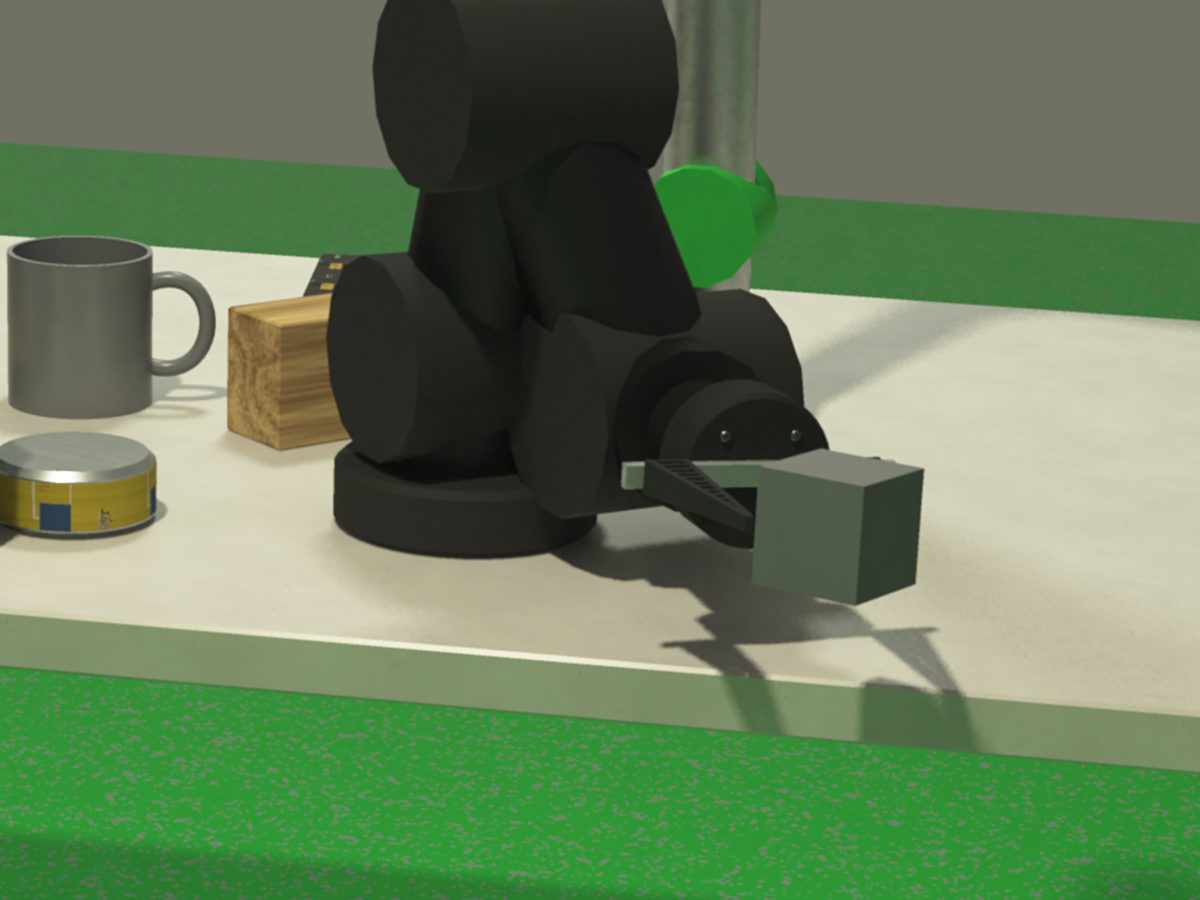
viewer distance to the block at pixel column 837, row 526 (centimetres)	135
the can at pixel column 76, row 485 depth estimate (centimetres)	162
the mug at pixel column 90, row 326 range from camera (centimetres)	183
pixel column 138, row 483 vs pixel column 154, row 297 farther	pixel column 154, row 297
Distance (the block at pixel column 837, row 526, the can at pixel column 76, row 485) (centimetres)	45
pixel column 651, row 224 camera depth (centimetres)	158
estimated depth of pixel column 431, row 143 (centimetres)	155
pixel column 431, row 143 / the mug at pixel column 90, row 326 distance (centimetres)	36
